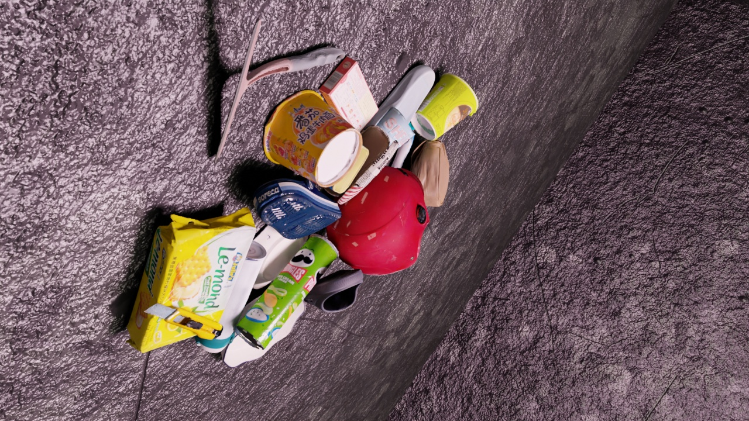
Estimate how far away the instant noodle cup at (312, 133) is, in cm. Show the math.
Edges: (275, 109), (345, 174)
Real size parallel to the image plane ≈ 15.7 cm
Size in the image = sqrt((345 - 275)^2 + (174 - 109)^2) = 96 px
Focal length ≈ 540 px
Distance from the camera = focal length * real size / size in the image = 540 * 15.7 / 96 = 88.3 cm
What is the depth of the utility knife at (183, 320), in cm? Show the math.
Edges: (149, 306), (220, 334)
Real size parallel to the image plane ≈ 11.8 cm
Size in the image = sqrt((220 - 149)^2 + (334 - 306)^2) = 76 px
Distance from the camera = focal length * real size / size in the image = 540 * 11.8 / 76 = 83.8 cm
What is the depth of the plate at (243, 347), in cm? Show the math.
Edges: (223, 352), (303, 312)
Real size parallel to the image plane ≈ 18.7 cm
Size in the image = sqrt((303 - 223)^2 + (352 - 312)^2) = 89 px
Distance from the camera = focal length * real size / size in the image = 540 * 18.7 / 89 = 113.5 cm
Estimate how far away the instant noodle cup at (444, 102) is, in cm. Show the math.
Edges: (466, 82), (424, 138)
Real size parallel to the image plane ≈ 15.5 cm
Size in the image = sqrt((466 - 424)^2 + (138 - 82)^2) = 70 px
Distance from the camera = focal length * real size / size in the image = 540 * 15.5 / 70 = 119.6 cm
